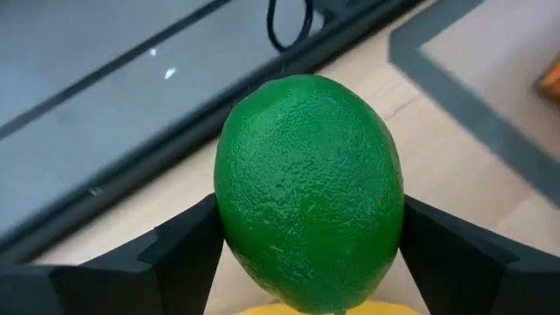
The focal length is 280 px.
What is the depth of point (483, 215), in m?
0.172
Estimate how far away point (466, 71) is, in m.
0.208
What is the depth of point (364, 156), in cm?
8.3
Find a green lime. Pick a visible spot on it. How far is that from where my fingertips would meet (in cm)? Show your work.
Where the fingertips would meet: pixel (308, 209), depth ≈ 11.0 cm
Green lime: pixel (308, 192), depth ≈ 8.0 cm
Forward = object depth - fingertip depth = 8.0 - 11.0 = -3.0 cm
Right of the fingertips ≈ -0.3 cm
Down from the fingertips ≈ -1.0 cm
Distance = √(forward² + right² + down²) = √((-3.0)² + (-0.3)² + (-1.0)²) = 3.2 cm
